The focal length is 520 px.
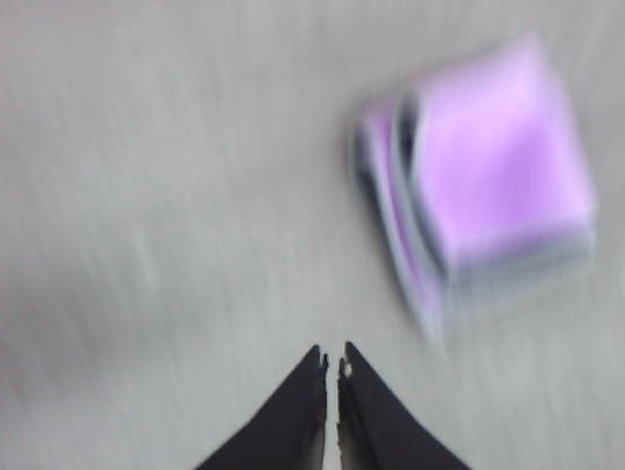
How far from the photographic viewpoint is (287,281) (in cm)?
29.0

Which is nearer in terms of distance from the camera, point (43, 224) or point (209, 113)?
point (43, 224)

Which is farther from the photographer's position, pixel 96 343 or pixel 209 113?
pixel 209 113

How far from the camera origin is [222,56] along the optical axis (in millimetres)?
314

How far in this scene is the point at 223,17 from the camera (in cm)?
32.0

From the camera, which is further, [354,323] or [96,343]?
[354,323]

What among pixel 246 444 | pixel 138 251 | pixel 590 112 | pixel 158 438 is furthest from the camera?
pixel 590 112

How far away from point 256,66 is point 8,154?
14.3 cm

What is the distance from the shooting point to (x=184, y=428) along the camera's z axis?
26.0cm

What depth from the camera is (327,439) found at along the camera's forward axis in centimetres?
11.4

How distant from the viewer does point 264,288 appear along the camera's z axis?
28.6cm

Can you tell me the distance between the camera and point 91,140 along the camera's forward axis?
0.29 metres

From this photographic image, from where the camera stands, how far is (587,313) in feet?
1.06

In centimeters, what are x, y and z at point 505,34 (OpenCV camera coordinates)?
(13.5, -14.0, 36.1)

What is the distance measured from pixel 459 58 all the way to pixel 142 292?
0.25 metres

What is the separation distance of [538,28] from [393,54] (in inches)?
4.49

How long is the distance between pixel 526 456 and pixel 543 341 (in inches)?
2.66

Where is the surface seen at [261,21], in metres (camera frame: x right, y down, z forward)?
(-0.032, -0.133, 0.325)

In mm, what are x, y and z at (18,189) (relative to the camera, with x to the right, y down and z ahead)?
(-149, -23, 272)

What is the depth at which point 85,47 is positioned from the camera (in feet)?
0.98

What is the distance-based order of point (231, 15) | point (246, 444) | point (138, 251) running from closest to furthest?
point (246, 444) → point (138, 251) → point (231, 15)

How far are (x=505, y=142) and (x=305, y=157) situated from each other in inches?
5.07

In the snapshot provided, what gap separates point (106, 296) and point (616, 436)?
0.996 ft
